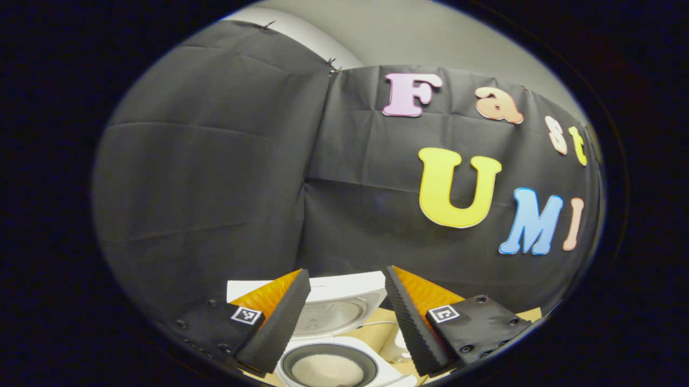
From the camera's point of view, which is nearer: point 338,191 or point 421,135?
point 421,135
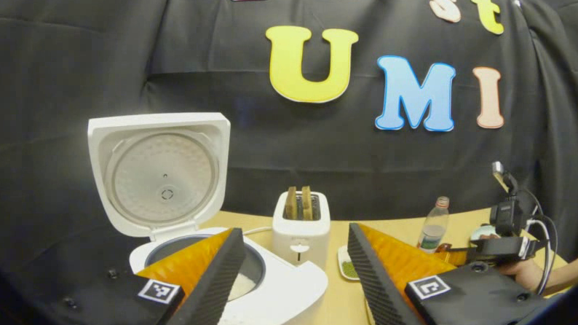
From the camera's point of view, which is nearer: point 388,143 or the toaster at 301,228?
the toaster at 301,228
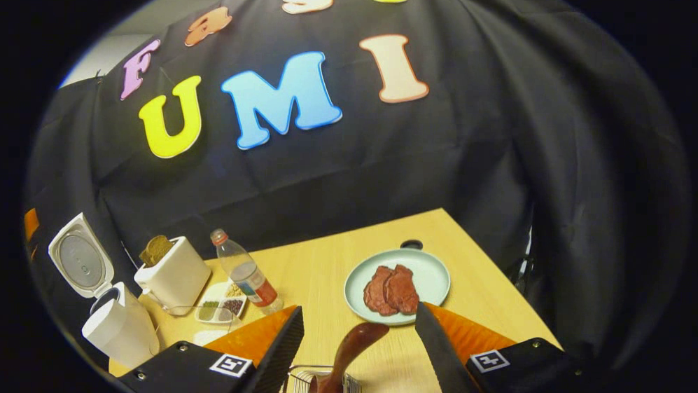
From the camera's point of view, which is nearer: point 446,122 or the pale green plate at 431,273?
the pale green plate at 431,273
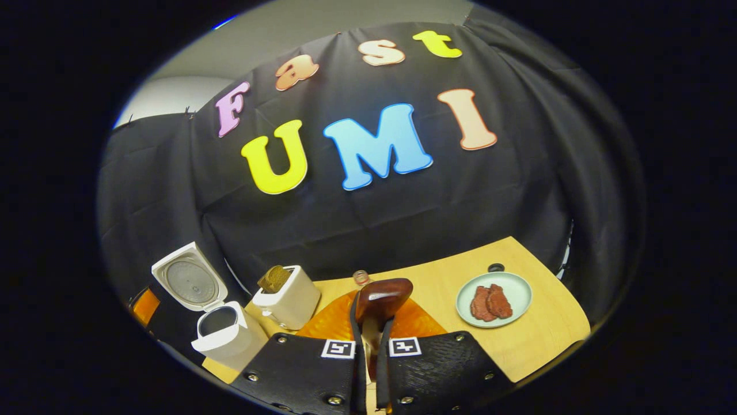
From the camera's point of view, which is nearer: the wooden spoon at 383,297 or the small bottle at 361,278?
the wooden spoon
